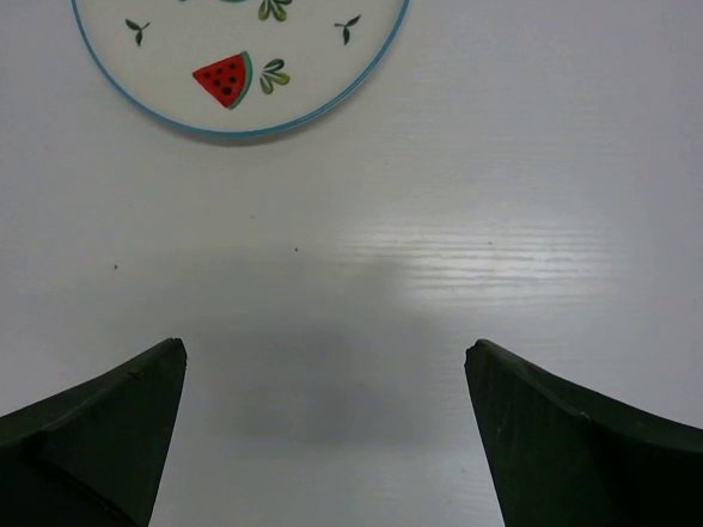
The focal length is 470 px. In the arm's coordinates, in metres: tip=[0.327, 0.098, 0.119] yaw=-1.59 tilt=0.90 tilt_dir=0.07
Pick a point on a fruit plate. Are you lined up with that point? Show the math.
Fruit plate: pixel (242, 37)
Spot straight below the gripper: (354, 325)
Error right in the picture ≈ -0.067 m
Error up in the picture ≈ 0.180 m
Picture right, in the arm's axes = (cos(yaw), sin(yaw)) = (cos(-1.59), sin(-1.59)) = (-0.019, -1.000)
Picture up, in the arm's axes = (-sin(yaw), cos(yaw)) = (1.000, -0.019)
Move = error right × picture right + error up × picture up = -0.067 × (-0.019, -1.000) + 0.180 × (1.000, -0.019) = (0.181, 0.064) m
Target = tip + move = (0.327, 0.098) + (0.181, 0.064) = (0.508, 0.162) m
Length of the move = √(0.181² + 0.064²) = 0.192 m
Lined up (within 0.02 m)? 0.192 ≥ 0.02, so no
